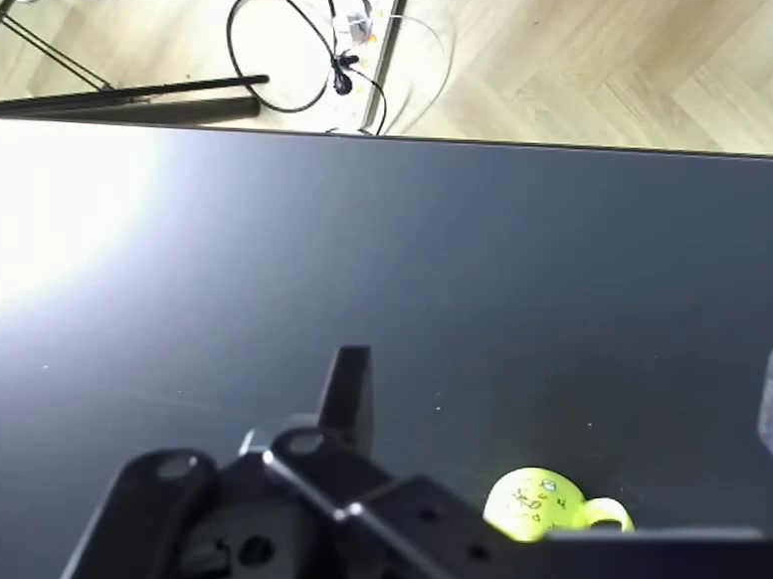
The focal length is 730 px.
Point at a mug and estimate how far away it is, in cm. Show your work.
Pixel: (535, 502)
Opposite edges: (485, 504), (621, 504)
Size in the image = 621 - 485 = 136 px
True size ≈ 10.2 cm
Distance from the camera = focal length × true size / size in the image = 730 × 10.2 / 136 = 54.7 cm
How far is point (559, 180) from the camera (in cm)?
51.8
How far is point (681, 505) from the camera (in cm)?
57.3
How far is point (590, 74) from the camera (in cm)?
126.0
